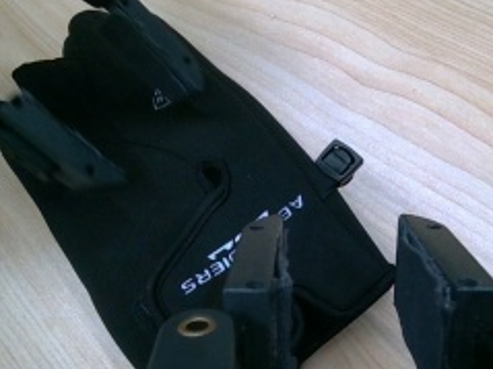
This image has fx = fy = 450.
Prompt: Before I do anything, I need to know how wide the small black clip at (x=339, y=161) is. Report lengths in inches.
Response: That'd be about 0.5 inches.

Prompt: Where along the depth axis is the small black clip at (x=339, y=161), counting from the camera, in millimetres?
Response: The depth is 161 millimetres.

